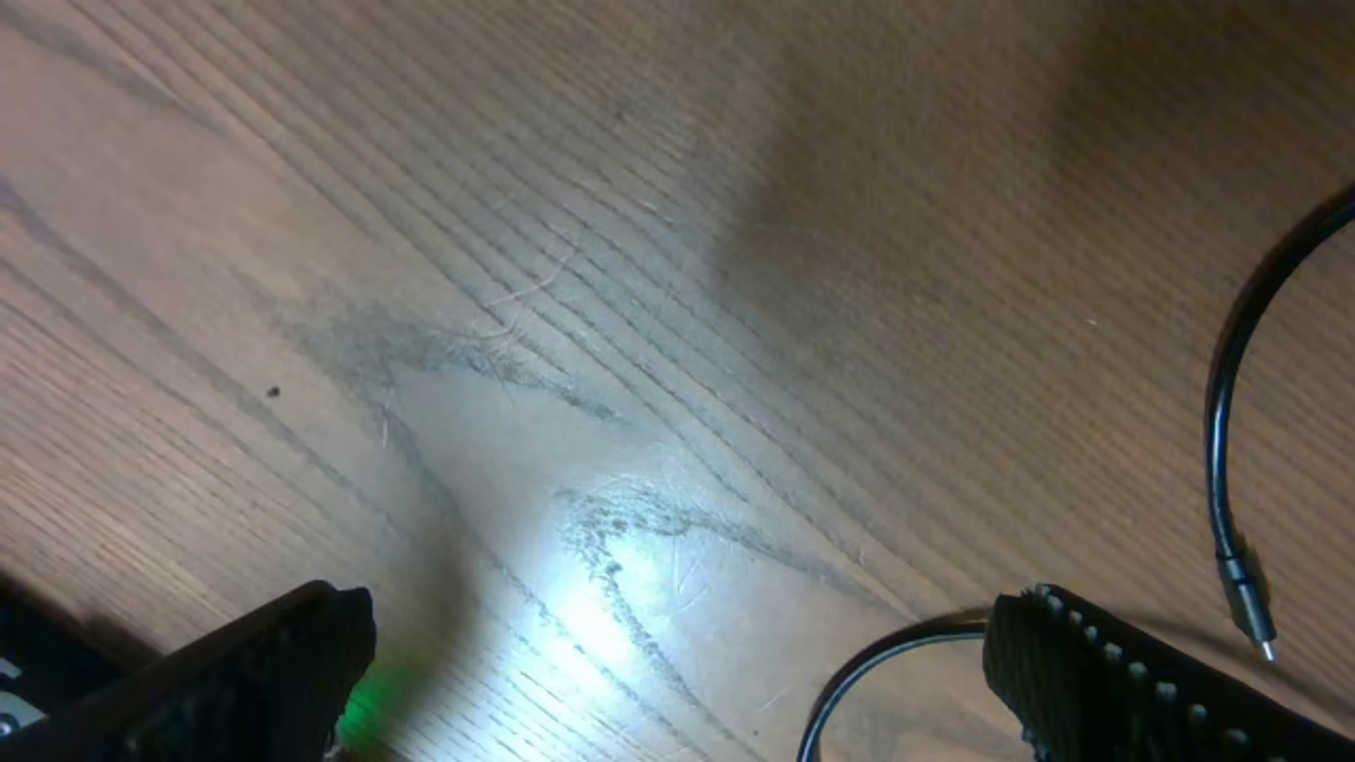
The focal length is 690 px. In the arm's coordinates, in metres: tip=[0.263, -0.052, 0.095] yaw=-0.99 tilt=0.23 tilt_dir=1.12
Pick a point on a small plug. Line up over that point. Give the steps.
Small plug: at (1239, 570)
Spot straight below the gripper: (722, 403)
Gap right in the image ≈ 0.144 m
Gap up in the image ≈ -0.041 m
Image right, in the arm's axes = (cos(yaw), sin(yaw)) = (cos(-0.99), sin(-0.99)) = (0.549, -0.836)
Image up, in the arm's axes = (-sin(yaw), cos(yaw)) = (0.836, 0.549)
Move = gap right · image right + gap up · image up = 0.144 · (0.549, -0.836) + (-0.041) · (0.836, 0.549) = (0.045, -0.143) m
Target = tip + move = (0.263, -0.052) + (0.045, -0.143) = (0.308, -0.195) m
Length of the move = √(0.045² + (-0.143)²) = 0.150 m
Lined up to begin with (within 0.02 m)? 0.150 ≥ 0.02, so no
